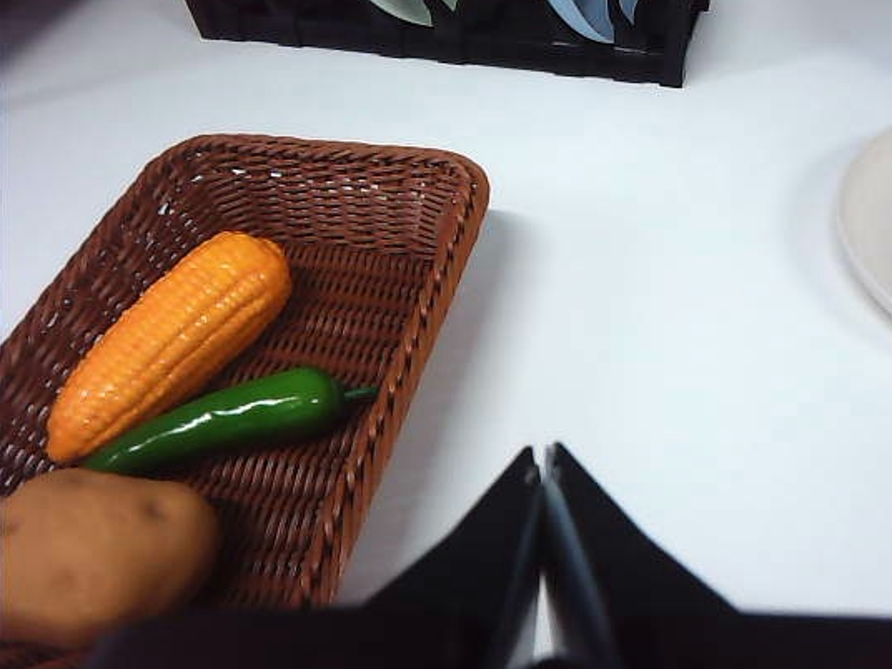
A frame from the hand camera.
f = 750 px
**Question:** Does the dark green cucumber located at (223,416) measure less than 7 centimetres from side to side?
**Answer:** Yes

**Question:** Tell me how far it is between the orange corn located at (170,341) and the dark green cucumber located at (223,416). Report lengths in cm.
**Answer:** 4.7 centimetres

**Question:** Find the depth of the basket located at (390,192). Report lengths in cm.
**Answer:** 41.5 centimetres

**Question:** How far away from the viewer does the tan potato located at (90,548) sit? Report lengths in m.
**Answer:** 0.264 metres

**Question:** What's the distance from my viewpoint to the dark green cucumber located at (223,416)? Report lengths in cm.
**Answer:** 33.1 centimetres

